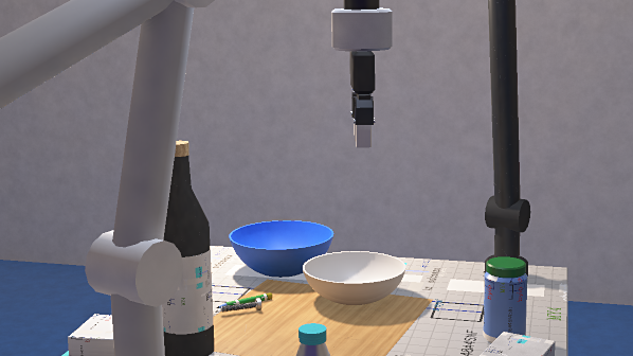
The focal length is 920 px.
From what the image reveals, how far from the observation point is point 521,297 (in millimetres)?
1291

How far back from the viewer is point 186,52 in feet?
3.47

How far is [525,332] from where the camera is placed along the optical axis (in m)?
1.32

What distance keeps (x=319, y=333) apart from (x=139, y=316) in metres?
0.22

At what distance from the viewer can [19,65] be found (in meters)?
0.87

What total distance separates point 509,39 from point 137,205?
2.307ft

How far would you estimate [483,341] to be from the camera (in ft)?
4.35

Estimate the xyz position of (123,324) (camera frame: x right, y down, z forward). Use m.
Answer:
(-0.220, 0.167, 1.053)

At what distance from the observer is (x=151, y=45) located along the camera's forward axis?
1.04m

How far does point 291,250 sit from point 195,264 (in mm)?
332

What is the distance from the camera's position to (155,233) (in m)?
1.05

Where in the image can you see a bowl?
(281, 239)

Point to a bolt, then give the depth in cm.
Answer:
[243,306], 145.6 cm

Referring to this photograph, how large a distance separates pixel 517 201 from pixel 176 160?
2.006 ft

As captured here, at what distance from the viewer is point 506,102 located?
1485mm

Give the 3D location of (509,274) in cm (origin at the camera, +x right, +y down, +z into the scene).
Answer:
(27.0, 13.5, 128.1)
